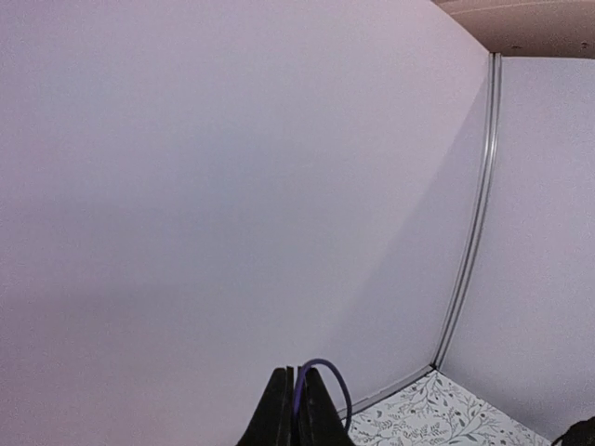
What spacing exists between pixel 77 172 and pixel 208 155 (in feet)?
0.54

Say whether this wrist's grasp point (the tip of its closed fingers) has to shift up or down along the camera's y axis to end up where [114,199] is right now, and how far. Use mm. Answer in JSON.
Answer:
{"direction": "up", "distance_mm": 75}

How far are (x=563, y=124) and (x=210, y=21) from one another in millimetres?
783

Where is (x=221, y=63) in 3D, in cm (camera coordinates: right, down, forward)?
(-9.1, -19.4, 35.8)

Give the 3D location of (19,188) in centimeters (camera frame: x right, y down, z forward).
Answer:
(-31.2, -3.5, 26.4)

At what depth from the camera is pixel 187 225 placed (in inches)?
15.26

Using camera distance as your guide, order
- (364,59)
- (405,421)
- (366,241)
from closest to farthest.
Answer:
(364,59), (366,241), (405,421)

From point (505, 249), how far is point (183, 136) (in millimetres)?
797

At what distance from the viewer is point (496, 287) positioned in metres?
0.73

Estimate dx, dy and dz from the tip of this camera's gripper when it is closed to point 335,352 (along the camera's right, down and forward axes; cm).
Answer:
(8.2, 22.0, 50.8)

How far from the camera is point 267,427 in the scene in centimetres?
6.0

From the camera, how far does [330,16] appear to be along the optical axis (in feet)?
1.36

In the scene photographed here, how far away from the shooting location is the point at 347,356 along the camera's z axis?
2.045 ft

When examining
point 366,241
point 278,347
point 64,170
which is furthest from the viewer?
point 366,241

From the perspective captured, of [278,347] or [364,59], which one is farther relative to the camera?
[278,347]

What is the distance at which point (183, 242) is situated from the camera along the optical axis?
39.0cm

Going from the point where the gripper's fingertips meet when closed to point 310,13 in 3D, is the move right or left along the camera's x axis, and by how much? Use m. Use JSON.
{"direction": "right", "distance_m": 0.024}

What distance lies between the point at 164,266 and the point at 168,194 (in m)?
0.09

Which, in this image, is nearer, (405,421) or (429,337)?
(405,421)

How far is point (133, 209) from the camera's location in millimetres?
346

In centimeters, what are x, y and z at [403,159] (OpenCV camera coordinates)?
(20.6, -11.2, 56.8)

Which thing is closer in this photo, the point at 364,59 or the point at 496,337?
the point at 364,59

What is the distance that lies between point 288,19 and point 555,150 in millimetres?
679

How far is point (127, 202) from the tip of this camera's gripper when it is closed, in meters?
0.33

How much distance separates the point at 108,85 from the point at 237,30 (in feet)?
0.58

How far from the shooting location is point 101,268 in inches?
13.35

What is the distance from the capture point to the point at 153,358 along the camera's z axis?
0.40 meters
